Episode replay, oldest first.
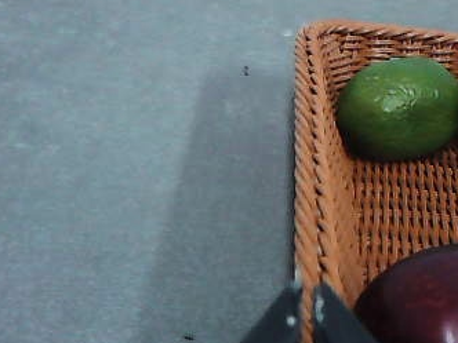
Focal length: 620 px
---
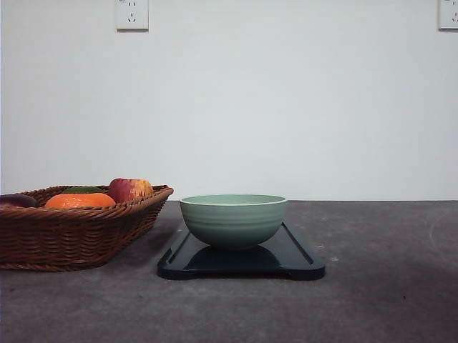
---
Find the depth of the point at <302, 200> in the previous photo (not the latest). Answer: ~24.0 cm
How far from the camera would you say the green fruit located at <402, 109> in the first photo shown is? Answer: ~32.4 cm
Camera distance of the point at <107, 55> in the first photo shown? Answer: ~47.7 cm
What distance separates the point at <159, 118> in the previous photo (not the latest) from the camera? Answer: ~40.7 cm
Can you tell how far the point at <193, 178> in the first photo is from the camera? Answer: ~35.5 cm
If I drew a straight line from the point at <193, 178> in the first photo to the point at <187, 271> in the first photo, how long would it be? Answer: ~7.4 cm
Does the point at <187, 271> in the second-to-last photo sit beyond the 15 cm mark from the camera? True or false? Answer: true
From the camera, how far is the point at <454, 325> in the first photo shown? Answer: ~18.7 cm
